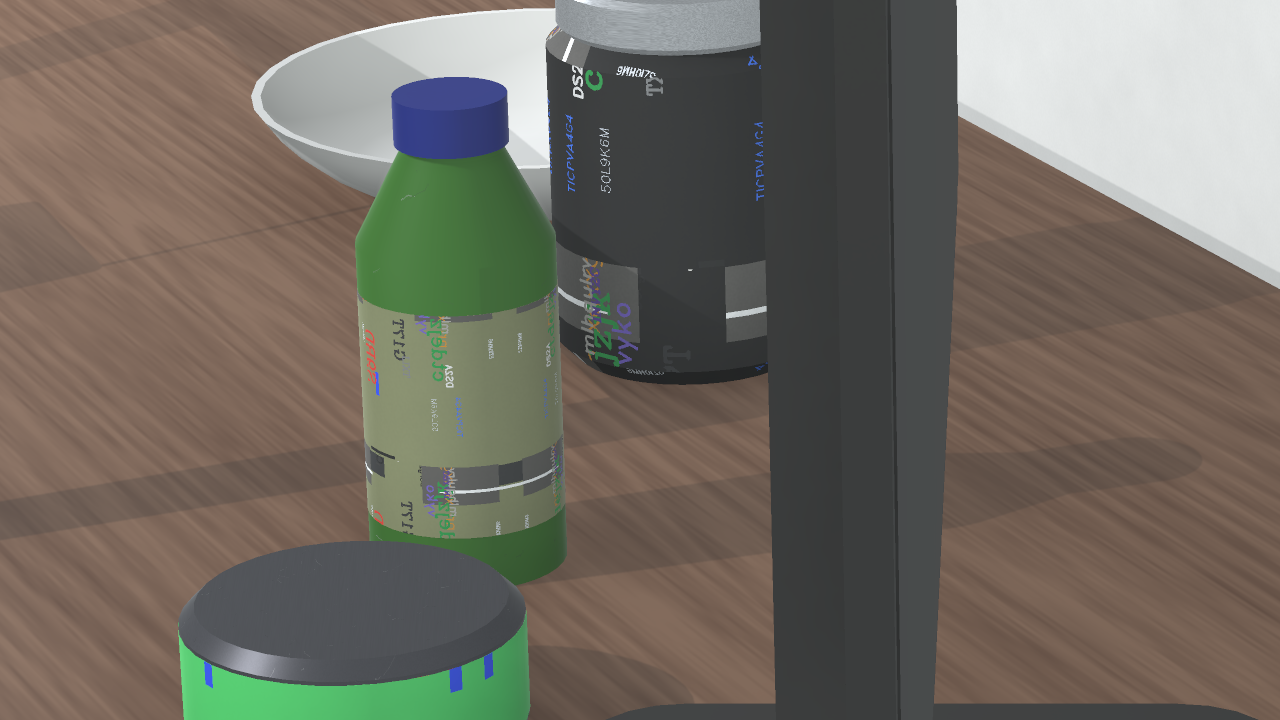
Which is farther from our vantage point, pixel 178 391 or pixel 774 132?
pixel 178 391

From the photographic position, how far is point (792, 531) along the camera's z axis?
1164 mm

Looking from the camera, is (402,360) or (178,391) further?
(178,391)

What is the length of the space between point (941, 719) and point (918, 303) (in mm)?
311

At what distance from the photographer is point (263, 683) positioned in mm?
1296

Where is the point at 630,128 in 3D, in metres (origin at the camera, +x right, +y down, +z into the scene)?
(-0.003, -0.065, 1.541)

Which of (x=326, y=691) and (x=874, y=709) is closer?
(x=874, y=709)

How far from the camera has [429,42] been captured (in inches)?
71.47

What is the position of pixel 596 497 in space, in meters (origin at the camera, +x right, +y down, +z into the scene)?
(-0.012, 0.038, 1.487)

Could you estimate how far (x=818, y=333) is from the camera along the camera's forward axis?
114.8 centimetres

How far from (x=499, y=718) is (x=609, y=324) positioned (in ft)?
0.88

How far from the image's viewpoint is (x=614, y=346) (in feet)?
5.14

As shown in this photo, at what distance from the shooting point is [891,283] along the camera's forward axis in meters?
0.86

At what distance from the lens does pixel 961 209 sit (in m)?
1.72

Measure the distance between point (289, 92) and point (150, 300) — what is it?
0.14m

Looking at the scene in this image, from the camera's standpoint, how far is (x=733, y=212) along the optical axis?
1549mm

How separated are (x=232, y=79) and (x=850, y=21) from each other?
1051 millimetres

